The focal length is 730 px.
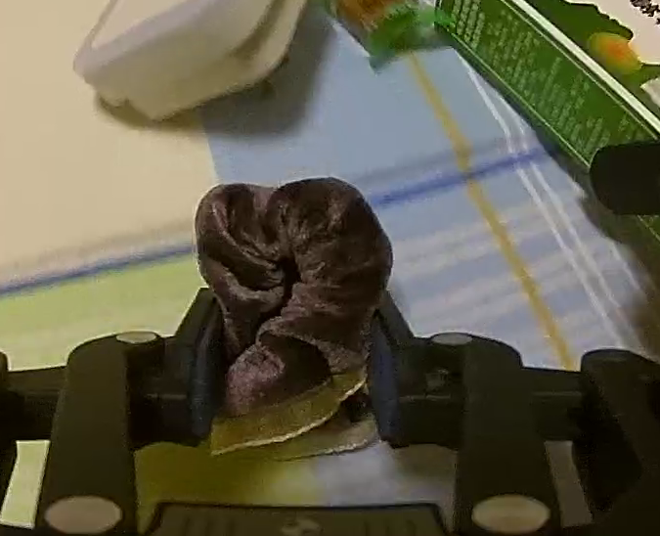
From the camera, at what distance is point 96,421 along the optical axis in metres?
0.083

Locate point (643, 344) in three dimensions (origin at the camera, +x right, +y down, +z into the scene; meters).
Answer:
(0.086, 0.024, 0.188)

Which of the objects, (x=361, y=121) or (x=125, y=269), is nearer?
(x=125, y=269)

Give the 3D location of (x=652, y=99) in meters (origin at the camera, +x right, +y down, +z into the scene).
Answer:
(0.087, -0.042, 0.179)

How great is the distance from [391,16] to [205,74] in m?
0.074

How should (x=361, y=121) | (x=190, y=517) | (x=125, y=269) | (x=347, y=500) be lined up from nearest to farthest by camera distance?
(x=190, y=517), (x=347, y=500), (x=125, y=269), (x=361, y=121)

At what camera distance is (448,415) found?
106 mm

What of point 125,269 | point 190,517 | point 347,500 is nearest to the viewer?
point 190,517

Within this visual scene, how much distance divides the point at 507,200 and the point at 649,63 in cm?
5.7

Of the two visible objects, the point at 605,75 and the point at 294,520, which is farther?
the point at 605,75

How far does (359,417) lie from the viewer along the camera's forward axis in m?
0.168

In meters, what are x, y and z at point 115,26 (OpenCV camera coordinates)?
(-0.059, -0.065, 0.186)

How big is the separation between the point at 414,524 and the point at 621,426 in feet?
0.100

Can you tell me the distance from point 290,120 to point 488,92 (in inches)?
2.55

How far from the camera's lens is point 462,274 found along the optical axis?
19.6cm

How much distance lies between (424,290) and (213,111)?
0.272 feet

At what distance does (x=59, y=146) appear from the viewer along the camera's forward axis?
20.5 centimetres

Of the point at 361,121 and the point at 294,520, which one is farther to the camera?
the point at 361,121

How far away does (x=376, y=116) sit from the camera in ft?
0.715

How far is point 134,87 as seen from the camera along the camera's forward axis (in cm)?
19.1

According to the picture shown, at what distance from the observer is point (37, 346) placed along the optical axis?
0.580 feet

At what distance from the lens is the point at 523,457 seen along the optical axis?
0.254 ft

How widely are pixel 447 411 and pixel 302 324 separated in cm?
3.9
